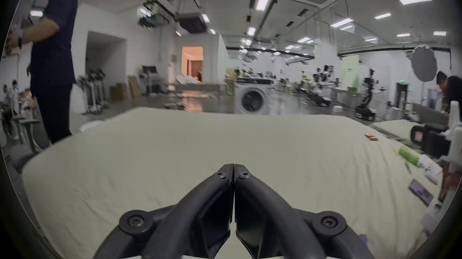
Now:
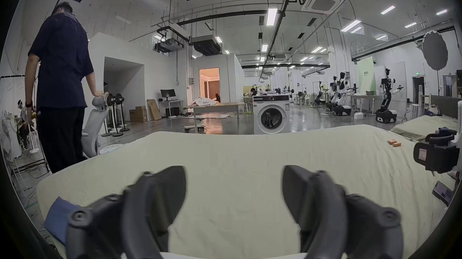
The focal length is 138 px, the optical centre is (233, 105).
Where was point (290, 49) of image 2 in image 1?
[277, 36]
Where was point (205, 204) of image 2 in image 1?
[191, 178]
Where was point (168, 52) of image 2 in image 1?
[152, 27]
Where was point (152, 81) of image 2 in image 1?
[134, 56]
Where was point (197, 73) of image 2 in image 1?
[180, 50]
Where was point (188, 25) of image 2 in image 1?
[176, 0]
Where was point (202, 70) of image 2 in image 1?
[186, 48]
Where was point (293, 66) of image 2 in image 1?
[277, 53]
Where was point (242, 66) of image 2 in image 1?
[227, 47]
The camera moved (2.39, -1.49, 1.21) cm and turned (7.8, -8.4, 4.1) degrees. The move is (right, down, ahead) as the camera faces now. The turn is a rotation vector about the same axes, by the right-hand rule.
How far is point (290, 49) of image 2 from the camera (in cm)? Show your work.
Match in image 1: (277, 36)
Lens distortion: too large to triangulate
Estimated depth ≈ 830.2 cm
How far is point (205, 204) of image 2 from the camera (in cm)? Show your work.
Match in image 1: (191, 178)
Lens distortion: too large to triangulate
Estimated depth ≈ 33.6 cm
